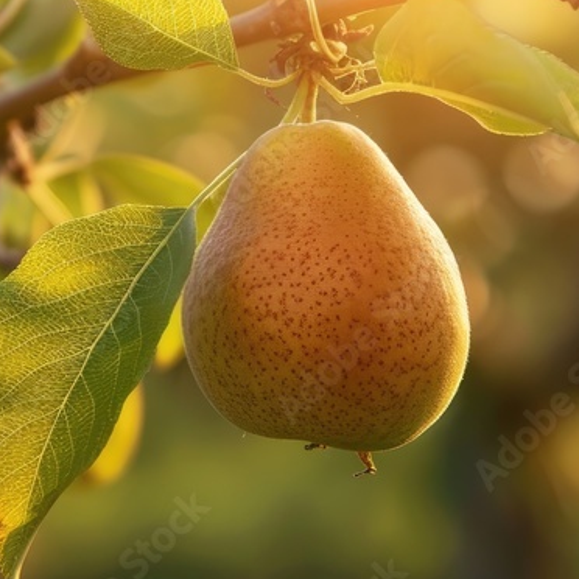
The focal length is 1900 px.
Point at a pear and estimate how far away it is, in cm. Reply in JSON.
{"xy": [326, 296], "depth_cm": 45.8}
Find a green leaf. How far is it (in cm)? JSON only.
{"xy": [59, 361], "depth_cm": 45.3}
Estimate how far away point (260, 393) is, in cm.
46.3
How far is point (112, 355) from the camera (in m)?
0.453
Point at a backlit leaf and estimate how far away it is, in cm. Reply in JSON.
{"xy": [489, 75], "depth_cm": 41.0}
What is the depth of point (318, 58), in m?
0.491
